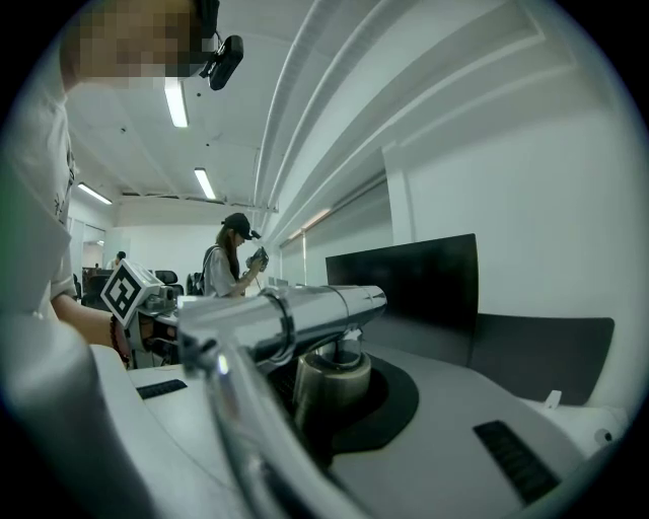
[request] Which is the far one, the spot at pixel (452, 328) or the spot at pixel (354, 182)?
A. the spot at pixel (354, 182)
B. the spot at pixel (452, 328)
[reply] A
[request] Which is the far one, the spot at pixel (320, 157) or the spot at pixel (373, 271)?
A. the spot at pixel (320, 157)
B. the spot at pixel (373, 271)
[reply] A
[request] Which is the far one, the spot at pixel (409, 171) or the spot at pixel (316, 240)?
A. the spot at pixel (409, 171)
B. the spot at pixel (316, 240)
[reply] B
[request] Tell me the distance from the camera to the spot at pixel (363, 237).
A. 1.158 meters
B. 0.739 meters
[reply] A
